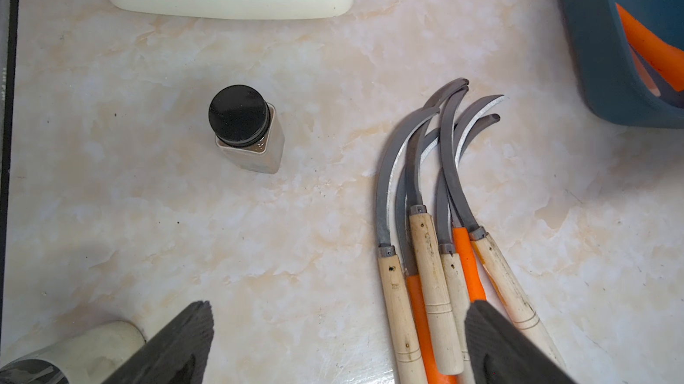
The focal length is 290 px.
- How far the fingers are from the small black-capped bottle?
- I estimate 14.8 centimeters.
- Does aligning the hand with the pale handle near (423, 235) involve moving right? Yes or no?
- yes
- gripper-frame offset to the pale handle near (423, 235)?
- Move 8.5 centimeters to the right, 10.3 centimeters down and 15.5 centimeters forward.
